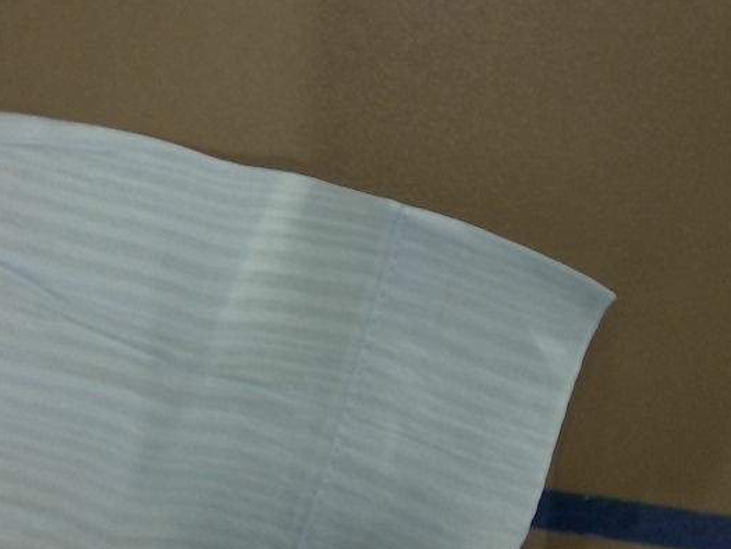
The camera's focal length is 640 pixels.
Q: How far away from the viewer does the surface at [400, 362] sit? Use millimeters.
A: 151mm
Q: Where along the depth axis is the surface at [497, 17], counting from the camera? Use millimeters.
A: 145mm
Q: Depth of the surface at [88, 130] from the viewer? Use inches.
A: 6.0in
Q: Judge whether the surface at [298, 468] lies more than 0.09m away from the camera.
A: Yes
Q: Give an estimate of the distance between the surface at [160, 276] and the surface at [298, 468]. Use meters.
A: 0.055m
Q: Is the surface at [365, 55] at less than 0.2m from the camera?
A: Yes
